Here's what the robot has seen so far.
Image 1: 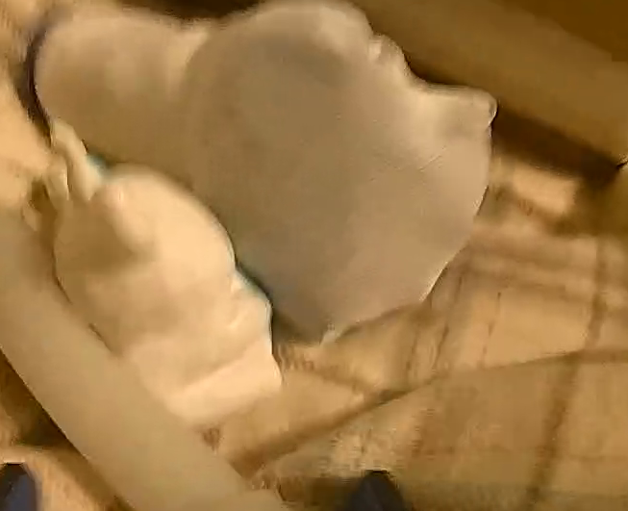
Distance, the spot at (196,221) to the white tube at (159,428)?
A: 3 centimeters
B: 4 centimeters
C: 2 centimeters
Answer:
B
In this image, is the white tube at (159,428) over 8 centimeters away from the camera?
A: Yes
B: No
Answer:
A
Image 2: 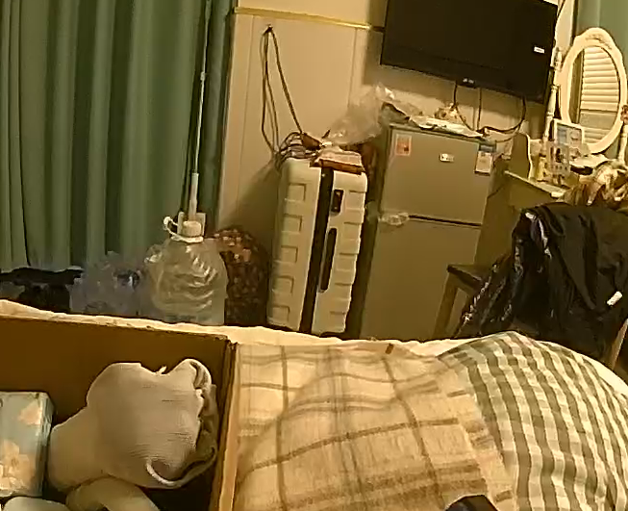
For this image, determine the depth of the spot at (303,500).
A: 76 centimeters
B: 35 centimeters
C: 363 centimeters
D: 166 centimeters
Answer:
B
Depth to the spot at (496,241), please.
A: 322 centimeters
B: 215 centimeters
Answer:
B
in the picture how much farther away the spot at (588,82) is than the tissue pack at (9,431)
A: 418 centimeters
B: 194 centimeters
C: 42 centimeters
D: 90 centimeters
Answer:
B
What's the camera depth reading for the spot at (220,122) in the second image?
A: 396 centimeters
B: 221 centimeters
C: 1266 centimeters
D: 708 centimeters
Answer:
B
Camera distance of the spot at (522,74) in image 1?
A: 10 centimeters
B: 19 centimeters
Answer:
B
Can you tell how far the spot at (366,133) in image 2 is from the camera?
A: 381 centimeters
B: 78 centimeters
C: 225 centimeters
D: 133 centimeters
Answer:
C
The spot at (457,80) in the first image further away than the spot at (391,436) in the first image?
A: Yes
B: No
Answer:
A
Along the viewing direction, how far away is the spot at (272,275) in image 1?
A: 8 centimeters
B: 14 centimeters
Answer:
B
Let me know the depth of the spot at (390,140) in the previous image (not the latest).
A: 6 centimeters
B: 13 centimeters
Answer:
B
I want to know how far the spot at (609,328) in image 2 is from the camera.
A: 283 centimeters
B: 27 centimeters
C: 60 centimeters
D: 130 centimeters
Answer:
D
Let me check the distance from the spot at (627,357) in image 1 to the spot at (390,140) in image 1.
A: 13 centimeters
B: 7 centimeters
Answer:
B
